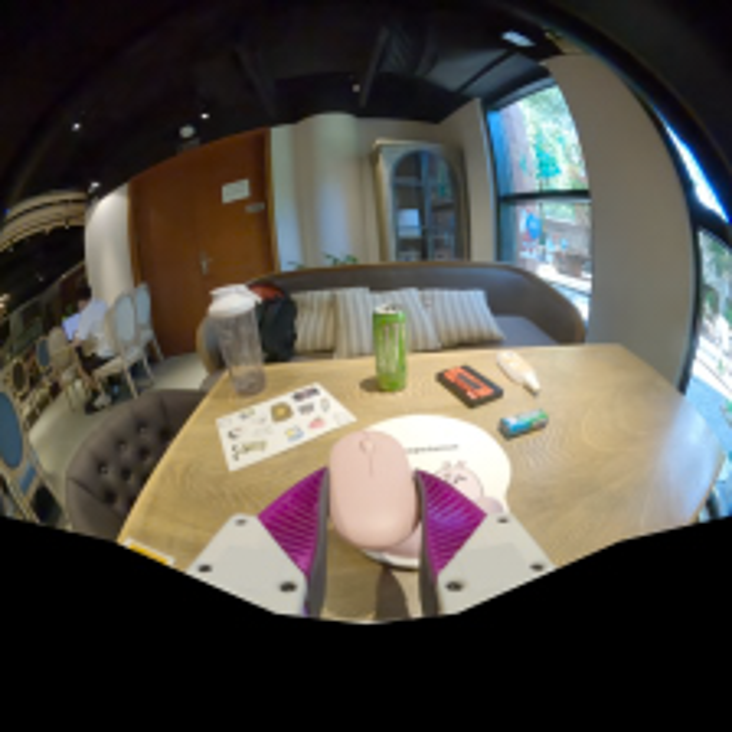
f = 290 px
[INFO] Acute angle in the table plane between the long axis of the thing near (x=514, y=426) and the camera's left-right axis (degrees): 3
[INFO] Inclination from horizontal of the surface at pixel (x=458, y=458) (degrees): 1
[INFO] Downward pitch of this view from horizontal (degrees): 27
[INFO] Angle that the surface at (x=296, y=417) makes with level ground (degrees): 0
